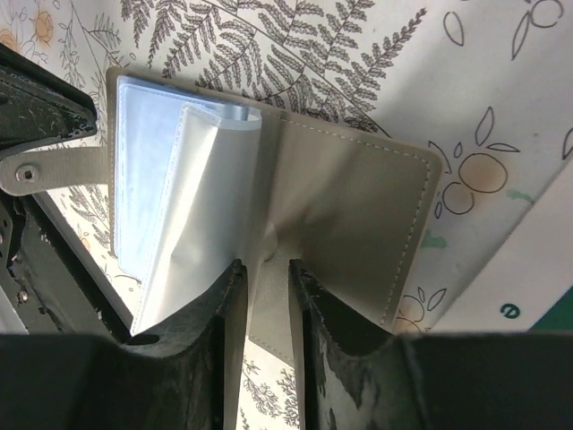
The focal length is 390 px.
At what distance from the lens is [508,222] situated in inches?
4.44

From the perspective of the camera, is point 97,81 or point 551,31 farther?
point 97,81

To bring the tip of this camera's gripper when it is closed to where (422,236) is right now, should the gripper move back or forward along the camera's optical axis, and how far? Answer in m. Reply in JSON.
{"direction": "back", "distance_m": 0.023}

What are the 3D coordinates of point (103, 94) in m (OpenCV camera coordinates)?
(-0.098, -0.065, 0.203)

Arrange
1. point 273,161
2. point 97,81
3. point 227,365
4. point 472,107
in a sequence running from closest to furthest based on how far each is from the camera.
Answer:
point 227,365
point 472,107
point 273,161
point 97,81

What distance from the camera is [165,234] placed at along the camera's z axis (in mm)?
135

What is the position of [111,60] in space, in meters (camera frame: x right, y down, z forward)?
(-0.090, -0.079, 0.194)

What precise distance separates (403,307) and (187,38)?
0.452 feet

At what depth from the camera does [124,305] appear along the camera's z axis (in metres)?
0.243

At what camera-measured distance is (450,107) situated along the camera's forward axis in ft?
0.375

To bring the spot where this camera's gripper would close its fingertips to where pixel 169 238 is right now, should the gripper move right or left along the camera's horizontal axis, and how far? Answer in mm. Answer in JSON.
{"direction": "left", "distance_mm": 34}

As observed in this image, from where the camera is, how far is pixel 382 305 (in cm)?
13.8

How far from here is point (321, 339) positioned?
0.075m

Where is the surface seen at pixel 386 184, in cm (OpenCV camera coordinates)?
(3.2, -1.0, 12.7)

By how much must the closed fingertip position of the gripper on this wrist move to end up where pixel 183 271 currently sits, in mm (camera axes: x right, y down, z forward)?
(-29, 0, -12)

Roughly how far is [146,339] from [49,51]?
224 mm

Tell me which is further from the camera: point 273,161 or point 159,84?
point 159,84

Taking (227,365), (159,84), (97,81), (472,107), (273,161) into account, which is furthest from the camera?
(97,81)

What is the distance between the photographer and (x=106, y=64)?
7.73 inches

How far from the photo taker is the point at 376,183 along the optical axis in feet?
0.423

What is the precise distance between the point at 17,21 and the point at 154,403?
0.284 meters

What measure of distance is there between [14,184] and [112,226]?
0.061 metres

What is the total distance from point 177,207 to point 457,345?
0.367 ft

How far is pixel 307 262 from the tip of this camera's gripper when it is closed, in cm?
1.6

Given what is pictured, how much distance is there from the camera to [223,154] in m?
0.124

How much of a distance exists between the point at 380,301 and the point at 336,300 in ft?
0.145

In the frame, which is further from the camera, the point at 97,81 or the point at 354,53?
the point at 97,81
